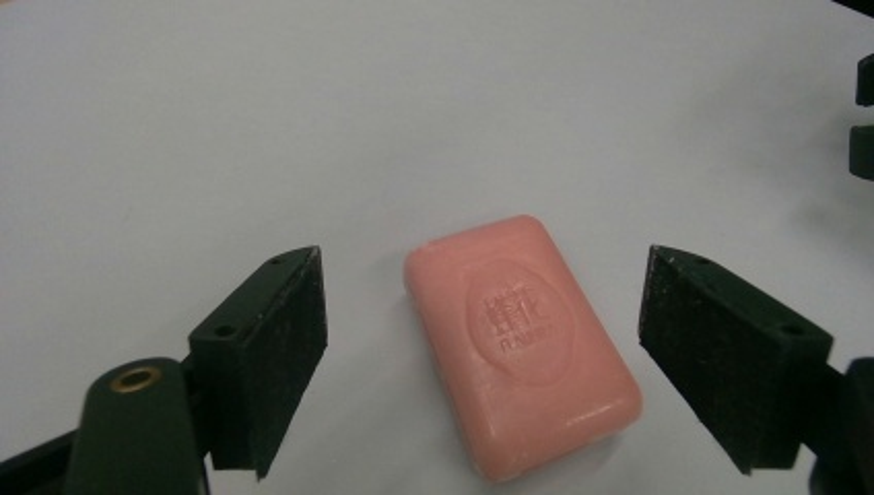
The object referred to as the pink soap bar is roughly 0.074 m long.
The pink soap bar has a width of 0.051 m.
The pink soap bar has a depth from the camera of 0.127 m.
